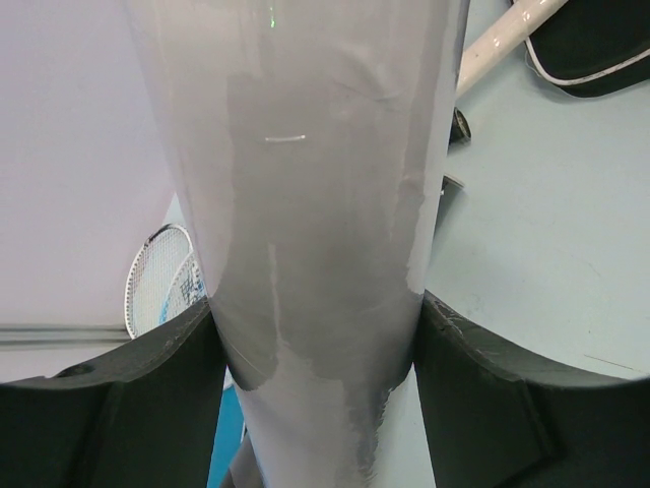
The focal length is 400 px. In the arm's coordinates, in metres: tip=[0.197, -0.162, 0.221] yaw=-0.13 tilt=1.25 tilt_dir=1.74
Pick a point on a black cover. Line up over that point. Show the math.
Black cover: at (590, 36)
Spot straight below the gripper: (506, 321)
Offset right in the image ≈ 0.086 m
Offset up in the image ≈ 0.192 m
Image right, in the arm's axes = (cos(yaw), sin(yaw)) = (cos(-0.13), sin(-0.13)) = (0.992, -0.130)
Image up, in the arm's axes = (-sin(yaw), cos(yaw)) = (0.130, 0.992)
Move = offset right × image right + offset up × image up = 0.086 × (0.992, -0.130) + 0.192 × (0.130, 0.992) = (0.110, 0.179) m
Goal = tip + move = (0.197, -0.162) + (0.110, 0.179) = (0.307, 0.017) m
Length of the move = √(0.110² + 0.179²) = 0.210 m
Lined up before moving (within 0.02 m)? 0.210 ≥ 0.02, so no
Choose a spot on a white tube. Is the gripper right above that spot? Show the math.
White tube: at (301, 107)
Spot straight below the gripper: (506, 321)
Offset right in the image ≈ 0.056 m (measured parallel to the ground, though from here the point appears left of the landing spot)
Offset up in the image ≈ 0.020 m
Image right, in the arm's axes = (cos(yaw), sin(yaw)) = (cos(-0.13), sin(-0.13)) = (0.992, -0.130)
Image up, in the arm's axes = (-sin(yaw), cos(yaw)) = (0.130, 0.992)
Move = offset right × image right + offset up × image up = 0.056 × (0.992, -0.130) + 0.020 × (0.130, 0.992) = (0.058, 0.013) m
Goal = tip + move = (0.197, -0.162) + (0.058, 0.013) = (0.255, -0.149) m
Length of the move = √(0.058² + 0.013²) = 0.059 m
Lined up (within 0.02 m)? 0.059 ≥ 0.02, so no
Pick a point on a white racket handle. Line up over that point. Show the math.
White racket handle: at (522, 19)
Spot straight below the gripper: (506, 321)
Offset right in the image ≈ 0.049 m
Offset up in the image ≈ 0.219 m
Image right, in the arm's axes = (cos(yaw), sin(yaw)) = (cos(-0.13), sin(-0.13)) = (0.992, -0.130)
Image up, in the arm's axes = (-sin(yaw), cos(yaw)) = (0.130, 0.992)
Move = offset right × image right + offset up × image up = 0.049 × (0.992, -0.130) + 0.219 × (0.130, 0.992) = (0.077, 0.211) m
Goal = tip + move = (0.197, -0.162) + (0.077, 0.211) = (0.274, 0.049) m
Length of the move = √(0.077² + 0.211²) = 0.225 m
Lined up before moving (within 0.02 m)? 0.225 ≥ 0.02, so no
